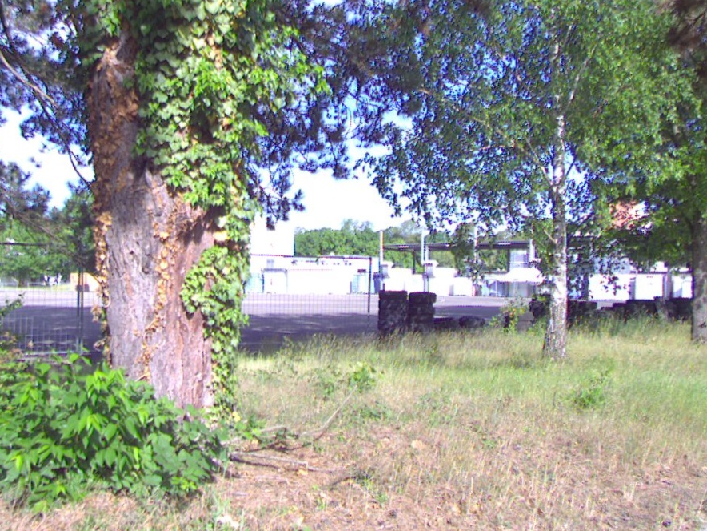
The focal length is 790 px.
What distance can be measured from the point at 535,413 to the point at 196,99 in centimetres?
443

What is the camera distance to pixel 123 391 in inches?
166

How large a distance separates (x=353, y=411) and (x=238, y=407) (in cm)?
99

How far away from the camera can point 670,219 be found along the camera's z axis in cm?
1702

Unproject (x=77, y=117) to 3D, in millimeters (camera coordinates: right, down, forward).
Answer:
(-1760, -918, 4904)

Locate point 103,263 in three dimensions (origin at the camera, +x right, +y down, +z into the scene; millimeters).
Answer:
(-1512, -10, 4645)

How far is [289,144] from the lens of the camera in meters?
12.3

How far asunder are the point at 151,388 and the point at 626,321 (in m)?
19.7

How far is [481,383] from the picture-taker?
362 inches

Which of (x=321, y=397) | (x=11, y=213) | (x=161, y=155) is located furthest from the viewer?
(x=11, y=213)

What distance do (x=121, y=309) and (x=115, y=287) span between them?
0.43 ft

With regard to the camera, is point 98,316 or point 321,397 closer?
point 98,316

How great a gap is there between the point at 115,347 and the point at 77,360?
51cm

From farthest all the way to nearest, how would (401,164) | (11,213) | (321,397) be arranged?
(401,164) → (11,213) → (321,397)

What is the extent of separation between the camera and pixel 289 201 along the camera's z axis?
1339 cm

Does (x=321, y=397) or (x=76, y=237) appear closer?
(x=76, y=237)

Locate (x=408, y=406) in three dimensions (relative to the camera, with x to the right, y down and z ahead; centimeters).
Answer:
(48, 123, 739)

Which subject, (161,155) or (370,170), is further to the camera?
(370,170)

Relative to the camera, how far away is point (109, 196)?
465cm

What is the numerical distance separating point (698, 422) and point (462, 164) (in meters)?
8.07

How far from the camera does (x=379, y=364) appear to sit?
1072 cm

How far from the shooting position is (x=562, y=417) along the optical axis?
7.19 meters

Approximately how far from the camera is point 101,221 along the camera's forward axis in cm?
472
